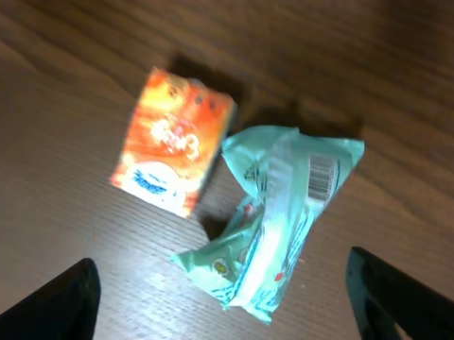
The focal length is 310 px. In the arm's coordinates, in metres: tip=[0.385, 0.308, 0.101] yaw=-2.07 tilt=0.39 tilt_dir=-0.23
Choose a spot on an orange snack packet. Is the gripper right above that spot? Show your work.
Orange snack packet: pixel (183, 113)
Going straight down, the gripper lands at: (233, 213)
Gap right in the picture ≈ -0.025 m
Gap up in the picture ≈ 0.061 m
Picture right, in the arm's axes = (cos(yaw), sin(yaw)) = (cos(-2.07), sin(-2.07)) = (-0.479, -0.878)
Picture up, in the arm's axes = (-sin(yaw), cos(yaw)) = (0.878, -0.479)
Move = gap right × picture right + gap up × picture up = -0.025 × (-0.479, -0.878) + 0.061 × (0.878, -0.479) = (0.066, -0.007) m
Goal = tip + move = (0.385, 0.308) + (0.066, -0.007) = (0.451, 0.301) m
Length of the move = √(0.066² + (-0.007)²) = 0.066 m
Lined up (within 0.02 m)? 0.066 ≥ 0.02, so no
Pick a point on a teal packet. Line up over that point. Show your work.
Teal packet: pixel (289, 166)
Going straight down, the gripper lands at: (233, 213)
Gap right in the picture ≈ 0.031 m
Gap up in the picture ≈ 0.033 m
Picture right, in the arm's axes = (cos(yaw), sin(yaw)) = (cos(-2.07), sin(-2.07)) = (-0.479, -0.878)
Picture up, in the arm's axes = (-sin(yaw), cos(yaw)) = (0.878, -0.479)
Move = gap right × picture right + gap up × picture up = 0.031 × (-0.479, -0.878) + 0.033 × (0.878, -0.479) = (0.014, -0.043) m
Goal = tip + move = (0.385, 0.308) + (0.014, -0.043) = (0.399, 0.265) m
Length of the move = √(0.014² + (-0.043)²) = 0.045 m
Lined up before moving (within 0.02 m)? 0.045 ≥ 0.02, so no
